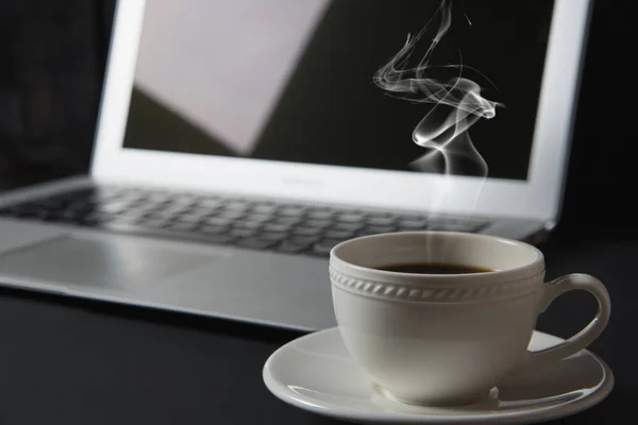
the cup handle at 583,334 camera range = 52.0 centimetres
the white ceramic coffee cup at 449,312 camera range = 49.2 centimetres
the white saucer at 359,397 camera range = 51.3 centimetres
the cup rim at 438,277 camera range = 48.9 centimetres
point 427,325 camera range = 49.5 centimetres
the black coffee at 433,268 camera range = 55.1 centimetres
